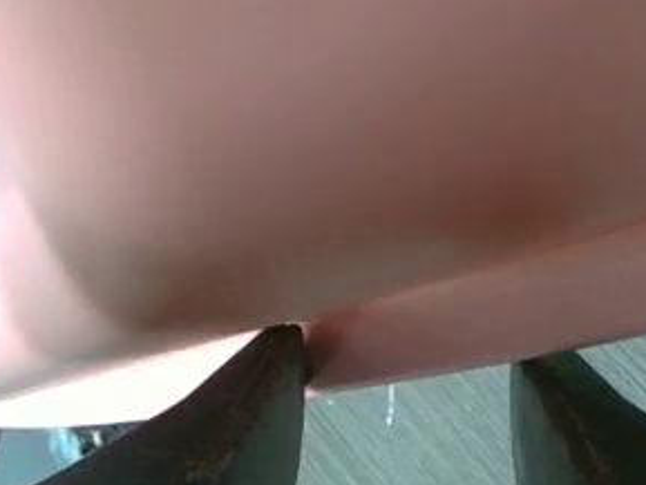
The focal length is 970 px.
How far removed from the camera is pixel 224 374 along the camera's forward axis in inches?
4.62

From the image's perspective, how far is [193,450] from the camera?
0.093 metres

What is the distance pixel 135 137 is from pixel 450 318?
0.049 metres

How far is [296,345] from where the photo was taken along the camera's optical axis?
0.130 m

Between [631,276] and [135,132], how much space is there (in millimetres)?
58

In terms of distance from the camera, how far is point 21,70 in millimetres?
92

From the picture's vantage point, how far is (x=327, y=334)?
134 mm

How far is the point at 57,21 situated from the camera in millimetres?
90

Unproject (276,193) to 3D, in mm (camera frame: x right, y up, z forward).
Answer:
(-5, 5, 103)

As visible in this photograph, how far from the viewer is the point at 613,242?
4.38 inches

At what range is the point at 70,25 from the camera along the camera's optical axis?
0.090 meters

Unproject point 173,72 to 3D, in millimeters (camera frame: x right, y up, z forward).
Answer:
(-14, 16, 94)

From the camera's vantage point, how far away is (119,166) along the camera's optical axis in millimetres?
99

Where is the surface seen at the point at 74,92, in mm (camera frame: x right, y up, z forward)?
(-23, 14, 94)
